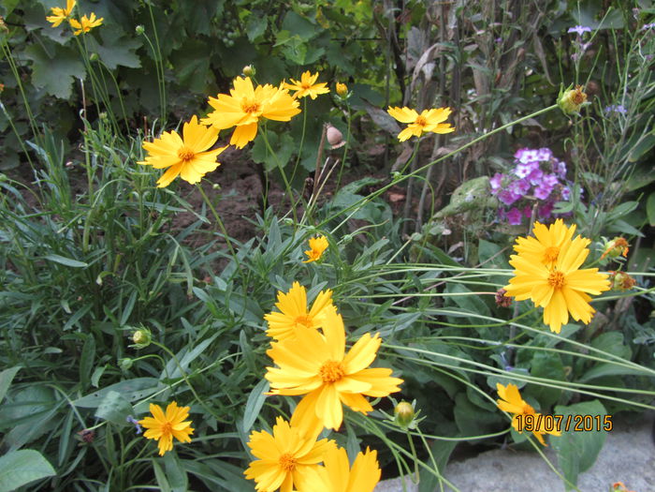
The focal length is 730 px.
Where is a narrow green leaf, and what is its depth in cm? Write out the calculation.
Location: (254, 404)
Edges: (243, 432), (264, 380)
Apparent size = √((264 - 243)² + (432 - 380)²) = 56 px
Physical size ≈ 2.8 cm
Depth = focal length · physical size / apparent size = 730 · 2.8 / 56 = 36.5 cm
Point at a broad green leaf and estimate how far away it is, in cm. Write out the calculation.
Location: (577, 441)
Edges: (571, 482), (586, 401)
Apparent size = √((586 - 571)² + (482 - 401)²) = 82 px
Physical size ≈ 5.0 cm
Depth = focal length · physical size / apparent size = 730 · 5.0 / 82 = 44.5 cm
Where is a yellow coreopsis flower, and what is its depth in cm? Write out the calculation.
Location: (328, 371)
Edges: (267, 353), (401, 382)
Apparent size = √((401 - 267)² + (382 - 353)²) = 137 px
Physical size ≈ 5.6 cm
Depth = focal length · physical size / apparent size = 730 · 5.6 / 137 = 29.8 cm
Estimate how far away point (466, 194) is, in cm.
54.5
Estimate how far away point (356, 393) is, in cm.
28.4
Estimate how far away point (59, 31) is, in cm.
55.6
